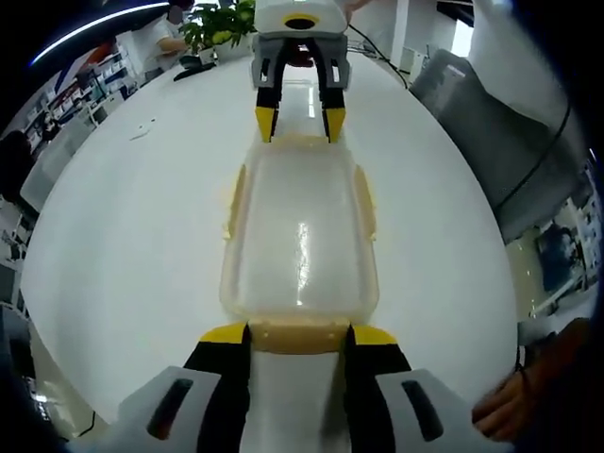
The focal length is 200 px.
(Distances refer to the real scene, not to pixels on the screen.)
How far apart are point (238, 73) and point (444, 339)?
67.0 centimetres

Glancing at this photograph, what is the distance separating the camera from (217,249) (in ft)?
0.50

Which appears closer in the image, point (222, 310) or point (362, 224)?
point (222, 310)

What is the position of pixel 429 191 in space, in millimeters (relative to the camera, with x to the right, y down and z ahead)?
(143, -47, 181)

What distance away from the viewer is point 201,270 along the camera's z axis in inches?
5.64

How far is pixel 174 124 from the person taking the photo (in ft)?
0.88

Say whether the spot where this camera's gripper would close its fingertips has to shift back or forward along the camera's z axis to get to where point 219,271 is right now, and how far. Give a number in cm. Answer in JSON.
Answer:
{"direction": "forward", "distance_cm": 1.9}

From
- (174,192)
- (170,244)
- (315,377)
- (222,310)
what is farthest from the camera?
(174,192)

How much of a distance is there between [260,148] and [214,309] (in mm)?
165

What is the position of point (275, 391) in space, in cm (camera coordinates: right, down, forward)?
(-1.6, 10.5, 10.2)

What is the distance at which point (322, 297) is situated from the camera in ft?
0.41

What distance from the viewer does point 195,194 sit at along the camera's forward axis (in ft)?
0.59

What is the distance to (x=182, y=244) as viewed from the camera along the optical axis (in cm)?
15.4

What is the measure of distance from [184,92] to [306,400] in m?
0.64

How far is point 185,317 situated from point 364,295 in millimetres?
133

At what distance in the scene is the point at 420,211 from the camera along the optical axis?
168mm

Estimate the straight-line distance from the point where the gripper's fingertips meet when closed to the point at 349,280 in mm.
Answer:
42

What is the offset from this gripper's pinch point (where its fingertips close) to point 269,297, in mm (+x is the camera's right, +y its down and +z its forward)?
(-17, -9, 1)

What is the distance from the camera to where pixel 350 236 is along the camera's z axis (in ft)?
0.49

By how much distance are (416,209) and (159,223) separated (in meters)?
0.26

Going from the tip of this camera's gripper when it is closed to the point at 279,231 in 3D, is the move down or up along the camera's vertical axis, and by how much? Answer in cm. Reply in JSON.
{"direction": "up", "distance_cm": 5.2}

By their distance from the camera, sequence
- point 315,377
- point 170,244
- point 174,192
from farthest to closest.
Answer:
point 174,192 → point 170,244 → point 315,377

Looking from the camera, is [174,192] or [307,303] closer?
[307,303]

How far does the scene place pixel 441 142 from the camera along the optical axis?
23.5cm

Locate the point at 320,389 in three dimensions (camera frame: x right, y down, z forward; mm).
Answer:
(14, 103, 102)

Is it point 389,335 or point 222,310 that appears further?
point 222,310

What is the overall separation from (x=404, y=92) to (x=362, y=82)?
0.10 m
